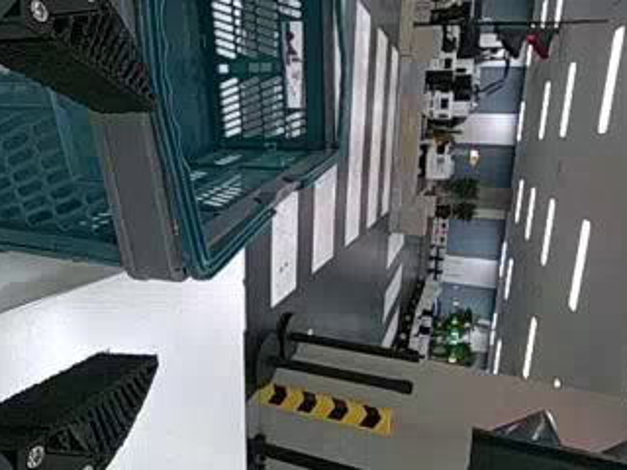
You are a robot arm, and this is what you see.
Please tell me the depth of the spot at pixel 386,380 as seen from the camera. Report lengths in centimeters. 231.8 cm.
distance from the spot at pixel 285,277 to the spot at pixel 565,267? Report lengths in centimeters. 547.0 cm.
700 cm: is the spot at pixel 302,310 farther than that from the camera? No.
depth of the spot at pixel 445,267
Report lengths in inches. 555.6 in.
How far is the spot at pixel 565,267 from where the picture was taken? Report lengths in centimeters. 646.5 cm.
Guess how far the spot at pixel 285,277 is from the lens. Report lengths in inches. 110.0 in.
